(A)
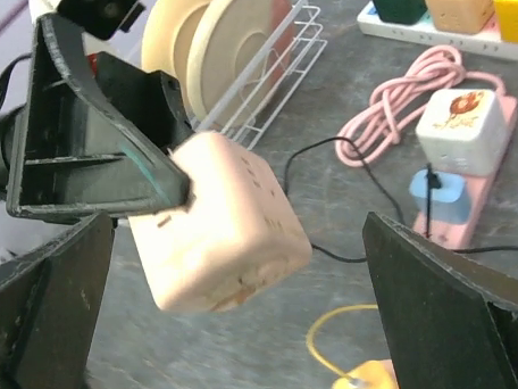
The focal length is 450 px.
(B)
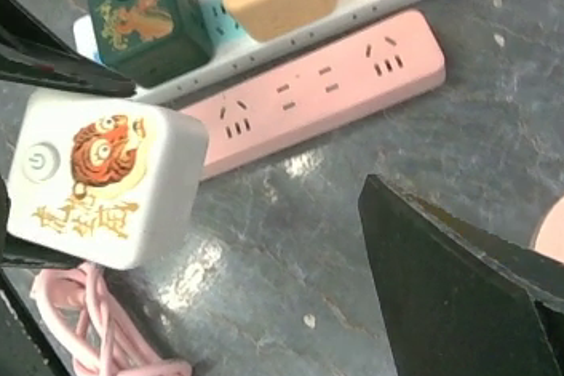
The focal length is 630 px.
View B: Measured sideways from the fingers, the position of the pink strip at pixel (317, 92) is 79 mm to the right.
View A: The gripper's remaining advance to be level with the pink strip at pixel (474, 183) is 164 mm.
